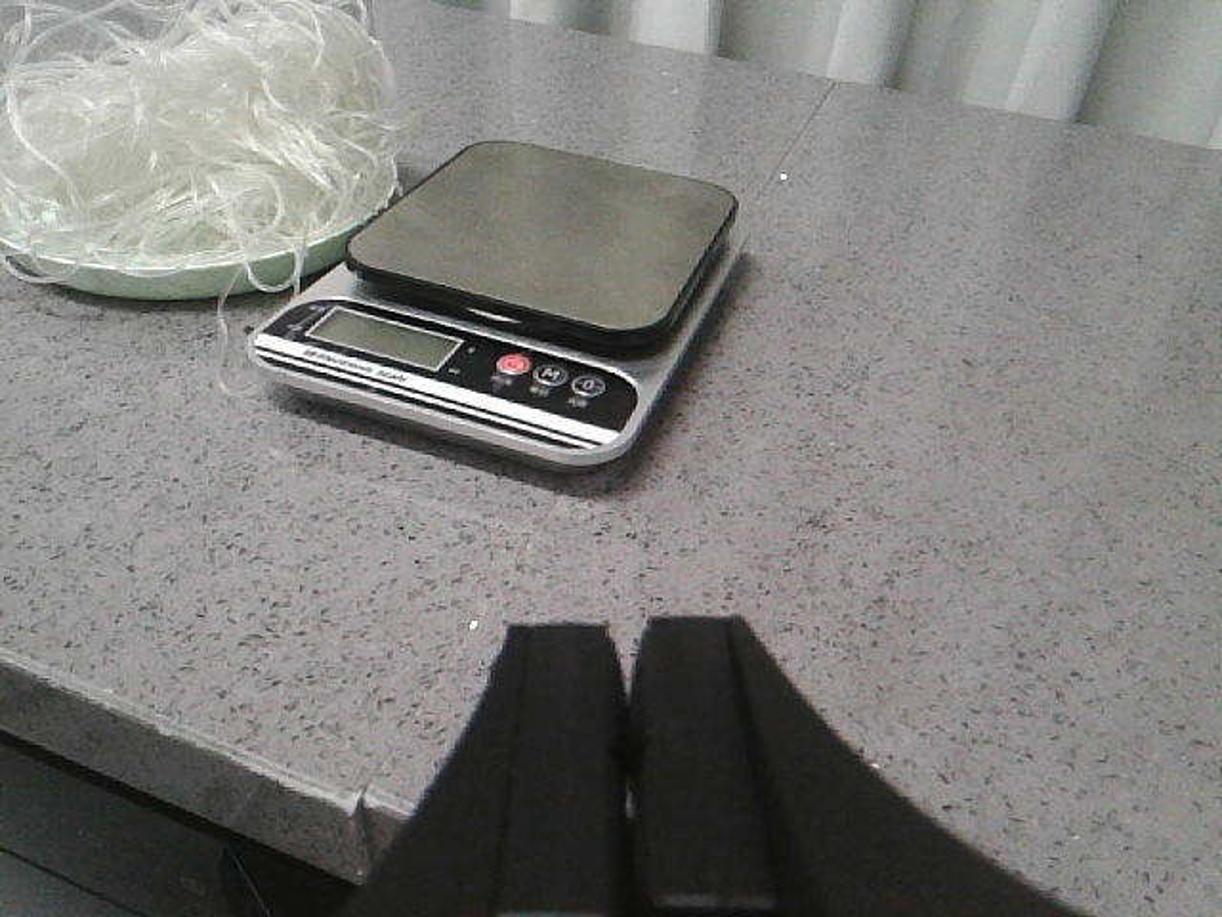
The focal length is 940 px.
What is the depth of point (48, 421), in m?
0.34
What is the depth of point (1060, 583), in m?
0.31
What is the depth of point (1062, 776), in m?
0.25
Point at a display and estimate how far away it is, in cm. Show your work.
Position in the image: (392, 341)
Endpoints: (317, 321), (452, 357)
Span in the image = √((452 − 317)² + (357 − 321)²) = 140 px
Real span ≈ 5.5 cm
Depth = focal length × real span / span in the image = 940 × 5.5 / 140 = 36.9 cm
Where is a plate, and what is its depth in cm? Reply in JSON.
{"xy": [132, 277], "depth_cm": 38.5}
